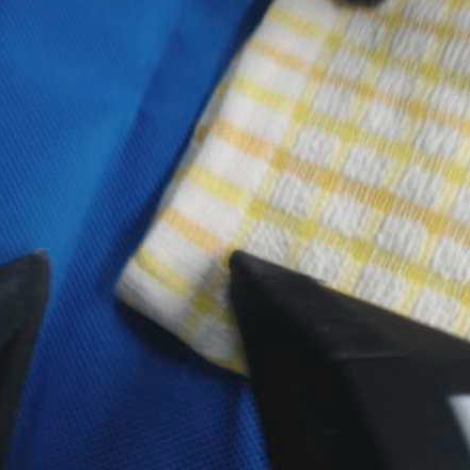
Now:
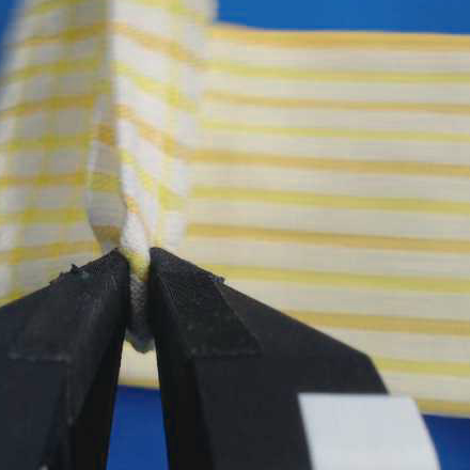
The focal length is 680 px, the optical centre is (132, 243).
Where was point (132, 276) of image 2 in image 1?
moved
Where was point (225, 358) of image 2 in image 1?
on the gripper
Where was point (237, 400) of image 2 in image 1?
on the gripper
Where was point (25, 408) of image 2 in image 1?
on the gripper
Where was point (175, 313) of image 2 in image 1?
on the gripper
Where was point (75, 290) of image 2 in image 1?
on the gripper
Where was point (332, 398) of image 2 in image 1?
on the gripper
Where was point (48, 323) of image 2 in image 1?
on the gripper
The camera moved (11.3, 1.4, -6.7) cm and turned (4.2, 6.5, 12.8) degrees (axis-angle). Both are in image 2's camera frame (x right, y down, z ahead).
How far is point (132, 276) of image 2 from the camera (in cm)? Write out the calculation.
Same point in image 1: it moved, so can't triangulate
Depth by eye: about 14.0 cm
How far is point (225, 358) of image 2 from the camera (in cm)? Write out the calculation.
Same point in image 1: it moves with the camera, so can't triangulate
Depth by eye: about 8.8 cm
